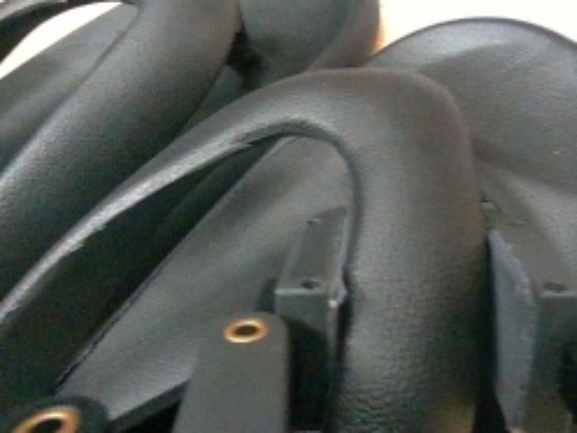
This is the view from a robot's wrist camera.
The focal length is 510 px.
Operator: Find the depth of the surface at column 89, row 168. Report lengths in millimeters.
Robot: 99 millimeters
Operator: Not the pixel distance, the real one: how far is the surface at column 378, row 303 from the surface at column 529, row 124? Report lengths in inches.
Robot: 3.6 inches
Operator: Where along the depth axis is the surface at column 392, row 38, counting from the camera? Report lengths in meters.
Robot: 0.191 meters
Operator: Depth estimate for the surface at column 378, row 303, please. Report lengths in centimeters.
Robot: 7.6 centimeters
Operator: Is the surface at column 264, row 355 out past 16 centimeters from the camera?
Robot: No
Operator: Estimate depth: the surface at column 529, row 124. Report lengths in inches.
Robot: 5.4 inches
